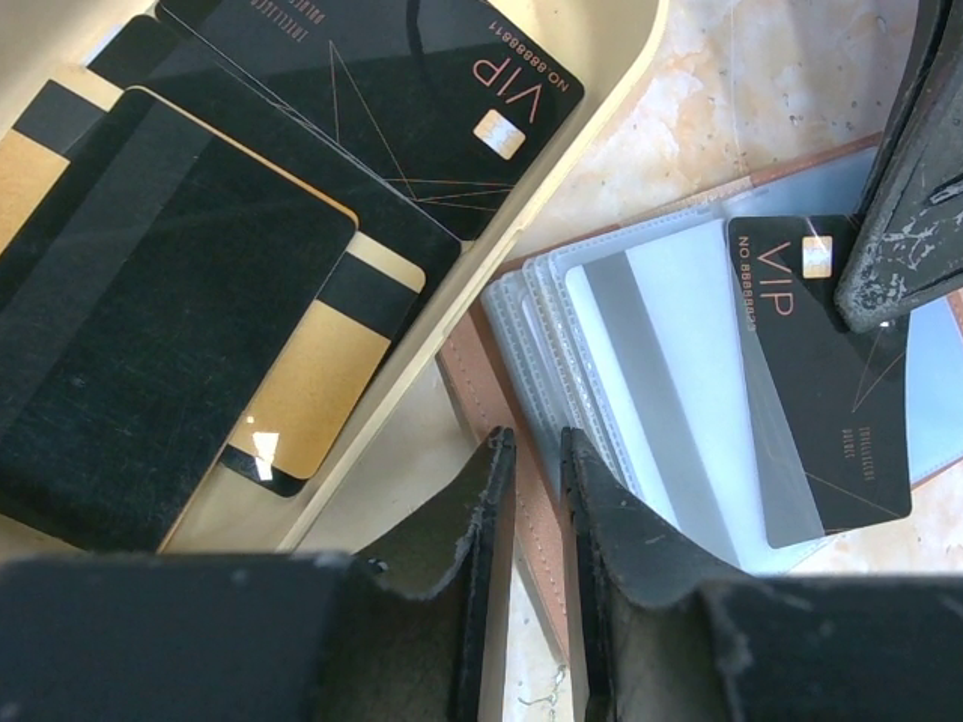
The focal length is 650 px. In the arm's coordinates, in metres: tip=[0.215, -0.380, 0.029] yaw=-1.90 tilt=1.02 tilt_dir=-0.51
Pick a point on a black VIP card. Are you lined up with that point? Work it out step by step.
Black VIP card: pixel (823, 372)
Spot straight below the gripper: (527, 445)
Error right in the picture ≈ 0.079 m
Error up in the picture ≈ 0.020 m
Picture right, in the arm's axes = (cos(yaw), sin(yaw)) = (cos(-1.90), sin(-1.90)) = (-0.323, -0.946)
Picture up, in the arm's axes = (-sin(yaw), cos(yaw)) = (0.946, -0.323)
Move = error right × picture right + error up × picture up = 0.079 × (-0.323, -0.946) + 0.020 × (0.946, -0.323) = (-0.007, -0.081) m
New position = tip + move = (0.215, -0.380) + (-0.007, -0.081) = (0.208, -0.461) m
Length of the move = √((-0.007)² + (-0.081)²) = 0.081 m
Lined up (within 0.02 m)? 0.081 ≥ 0.02, so no
